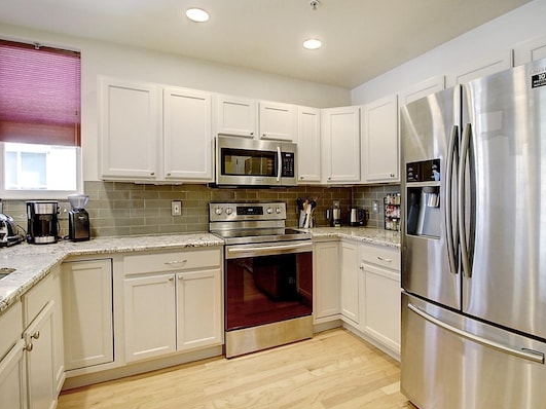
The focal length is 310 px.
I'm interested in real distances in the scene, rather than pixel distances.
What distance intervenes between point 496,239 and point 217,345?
2075 mm

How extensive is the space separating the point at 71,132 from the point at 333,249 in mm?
2426

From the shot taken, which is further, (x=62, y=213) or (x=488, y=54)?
(x=62, y=213)

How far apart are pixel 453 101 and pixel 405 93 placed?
3.80ft

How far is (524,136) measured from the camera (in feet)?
4.04

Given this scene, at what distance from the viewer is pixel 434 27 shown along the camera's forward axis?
2.30 metres

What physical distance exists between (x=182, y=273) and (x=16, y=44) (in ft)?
7.11

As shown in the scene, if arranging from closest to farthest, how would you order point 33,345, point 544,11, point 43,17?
point 33,345 → point 544,11 → point 43,17

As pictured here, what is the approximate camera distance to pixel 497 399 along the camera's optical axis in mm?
1329

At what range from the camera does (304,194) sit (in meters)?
3.41

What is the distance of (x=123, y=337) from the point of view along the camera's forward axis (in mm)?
2205

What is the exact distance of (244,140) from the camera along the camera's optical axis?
272 centimetres

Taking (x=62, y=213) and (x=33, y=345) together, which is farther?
(x=62, y=213)

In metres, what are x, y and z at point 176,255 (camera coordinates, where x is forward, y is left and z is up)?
(2.31, 0.69, -0.37)

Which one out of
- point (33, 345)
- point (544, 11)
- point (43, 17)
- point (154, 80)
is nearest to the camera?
point (33, 345)

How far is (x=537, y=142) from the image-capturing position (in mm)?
1196

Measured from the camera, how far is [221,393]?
80.3 inches

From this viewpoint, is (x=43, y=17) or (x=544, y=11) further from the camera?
(x=43, y=17)

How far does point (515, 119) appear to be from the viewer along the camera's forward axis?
126cm

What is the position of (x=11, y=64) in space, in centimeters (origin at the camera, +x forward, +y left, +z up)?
(252, 198, 107)

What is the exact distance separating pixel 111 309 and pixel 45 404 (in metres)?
0.62

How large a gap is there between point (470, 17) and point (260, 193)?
2.24 meters

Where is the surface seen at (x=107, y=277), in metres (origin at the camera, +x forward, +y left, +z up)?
(2.16, 1.09, -0.49)
